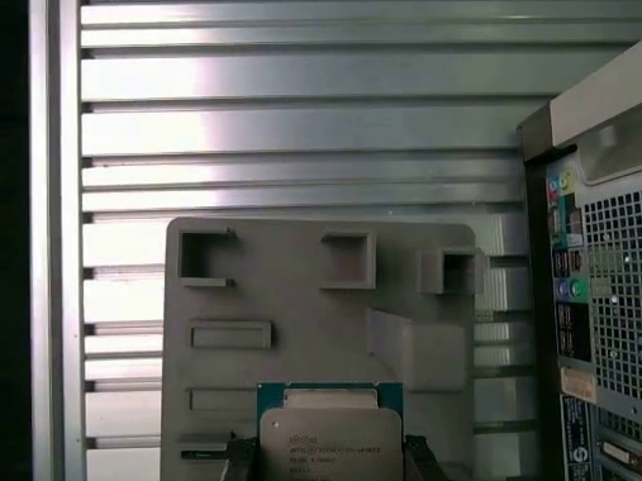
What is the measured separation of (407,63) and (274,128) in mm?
109

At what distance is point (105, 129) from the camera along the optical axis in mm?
357

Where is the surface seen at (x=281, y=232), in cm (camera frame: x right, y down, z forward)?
(-2.8, -0.6, 35.4)

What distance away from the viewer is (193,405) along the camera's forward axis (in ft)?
1.085

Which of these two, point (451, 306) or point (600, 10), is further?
point (600, 10)

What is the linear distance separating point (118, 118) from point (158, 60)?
5.2cm

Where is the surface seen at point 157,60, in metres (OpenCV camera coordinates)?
(-0.119, -0.131, 0.364)

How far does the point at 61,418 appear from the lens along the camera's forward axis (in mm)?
341

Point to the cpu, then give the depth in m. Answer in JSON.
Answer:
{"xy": [329, 477], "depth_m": 0.146}

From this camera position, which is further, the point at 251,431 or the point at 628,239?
the point at 251,431

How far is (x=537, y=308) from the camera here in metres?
0.351

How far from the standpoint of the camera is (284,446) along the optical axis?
0.146 meters

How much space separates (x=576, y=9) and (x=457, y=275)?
0.735ft

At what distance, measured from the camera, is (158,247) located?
0.353 m

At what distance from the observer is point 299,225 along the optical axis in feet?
1.165

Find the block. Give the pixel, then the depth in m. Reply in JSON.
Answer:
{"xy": [314, 296], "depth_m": 0.352}

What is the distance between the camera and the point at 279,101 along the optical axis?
36.8 cm
